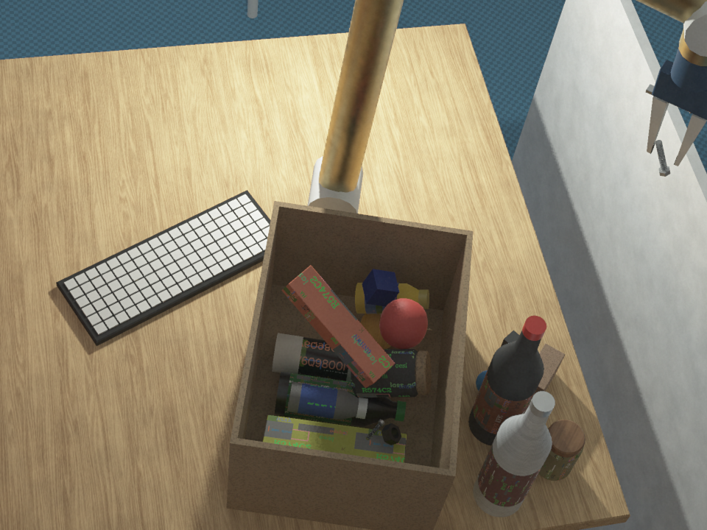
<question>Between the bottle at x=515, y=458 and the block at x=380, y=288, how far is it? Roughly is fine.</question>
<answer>1ft.</answer>
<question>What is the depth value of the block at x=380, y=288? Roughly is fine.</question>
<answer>6ft.</answer>
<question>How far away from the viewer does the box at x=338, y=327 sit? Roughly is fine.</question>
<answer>6ft.</answer>
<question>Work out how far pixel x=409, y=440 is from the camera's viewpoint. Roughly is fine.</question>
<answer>6ft.</answer>
